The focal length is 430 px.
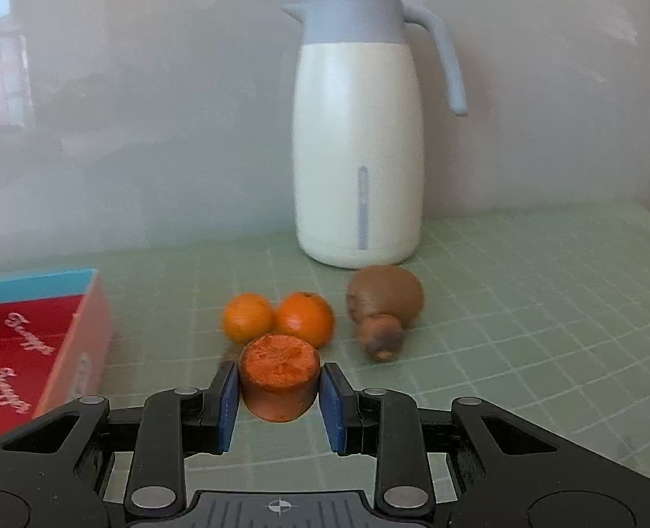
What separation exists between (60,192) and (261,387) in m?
0.456

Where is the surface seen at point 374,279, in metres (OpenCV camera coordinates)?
(0.036, 0.011, 0.314)

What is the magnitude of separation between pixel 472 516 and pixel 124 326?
339 millimetres

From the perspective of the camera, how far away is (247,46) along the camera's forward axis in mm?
425

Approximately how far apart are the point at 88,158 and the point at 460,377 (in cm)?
44.8

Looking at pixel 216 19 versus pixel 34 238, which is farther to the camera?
pixel 34 238

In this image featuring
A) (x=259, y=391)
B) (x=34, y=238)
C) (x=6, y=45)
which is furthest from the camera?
(x=34, y=238)

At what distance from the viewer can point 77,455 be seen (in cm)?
6.4

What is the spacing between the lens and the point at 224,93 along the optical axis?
442 mm

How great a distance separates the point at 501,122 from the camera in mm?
516

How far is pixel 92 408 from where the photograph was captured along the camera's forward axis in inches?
3.29

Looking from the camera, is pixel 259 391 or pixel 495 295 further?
pixel 495 295

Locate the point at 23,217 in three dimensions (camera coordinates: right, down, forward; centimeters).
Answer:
(-37.7, -6.0, 44.4)

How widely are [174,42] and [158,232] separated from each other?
22.6 cm

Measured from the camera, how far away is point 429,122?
19.62 inches

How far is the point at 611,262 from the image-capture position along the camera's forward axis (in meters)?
0.417

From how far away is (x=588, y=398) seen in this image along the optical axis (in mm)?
246
